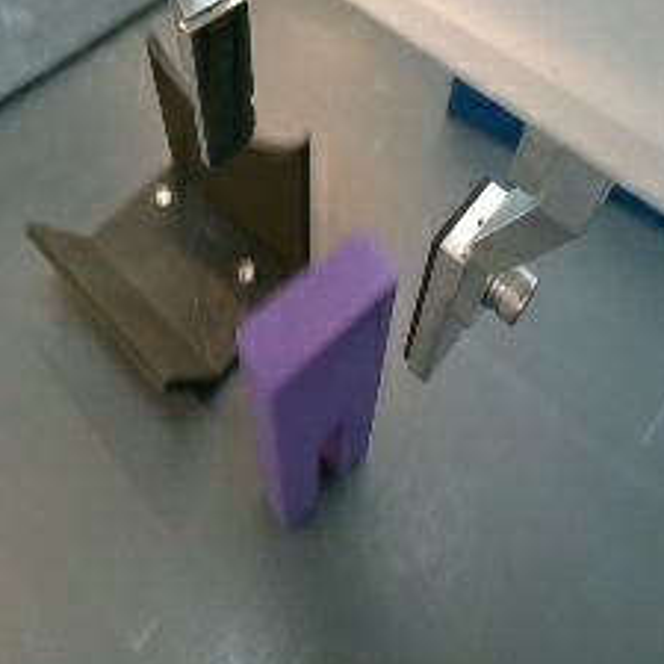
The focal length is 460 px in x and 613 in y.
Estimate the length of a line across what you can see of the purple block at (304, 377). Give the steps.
Physical size ≈ 9.9 cm
Edges: (280, 520), (325, 261)
Apparent size = √((325 − 280)² + (520 − 261)²) = 263 px
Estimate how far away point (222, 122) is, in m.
0.15
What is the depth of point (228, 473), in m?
0.23
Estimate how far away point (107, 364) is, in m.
0.26
